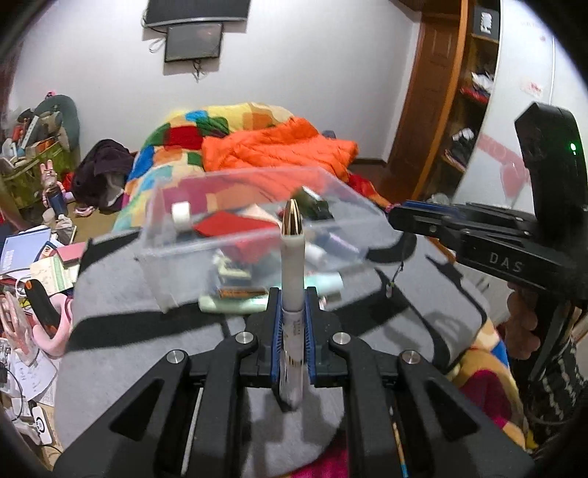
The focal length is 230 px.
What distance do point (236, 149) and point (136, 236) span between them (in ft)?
1.446

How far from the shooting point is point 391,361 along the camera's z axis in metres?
0.067

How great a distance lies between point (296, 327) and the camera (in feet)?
0.364

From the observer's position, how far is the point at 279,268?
0.750ft

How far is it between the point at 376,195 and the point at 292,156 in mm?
347

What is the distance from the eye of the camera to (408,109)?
6.274ft

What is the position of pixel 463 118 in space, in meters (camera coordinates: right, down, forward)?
(1.167, -0.819, 1.064)

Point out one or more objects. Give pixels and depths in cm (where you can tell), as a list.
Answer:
- patchwork blanket (176, 143): 71.0 cm
- wooden door (426, 92): 162.3 cm
- clear plastic box (257, 205)

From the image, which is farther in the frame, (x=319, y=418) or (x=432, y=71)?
(x=432, y=71)

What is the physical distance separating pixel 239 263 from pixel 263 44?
1.813 m

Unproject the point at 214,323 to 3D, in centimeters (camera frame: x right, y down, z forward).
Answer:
(-7.5, 8.1, 19.3)

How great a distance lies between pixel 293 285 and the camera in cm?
10.4

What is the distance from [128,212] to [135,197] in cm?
8.6

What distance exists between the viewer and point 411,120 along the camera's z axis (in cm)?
193.1

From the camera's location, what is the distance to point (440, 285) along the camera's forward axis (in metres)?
0.271

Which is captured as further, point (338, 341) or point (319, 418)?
point (319, 418)

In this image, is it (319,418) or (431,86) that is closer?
(319,418)

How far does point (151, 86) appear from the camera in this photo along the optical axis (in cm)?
110.8
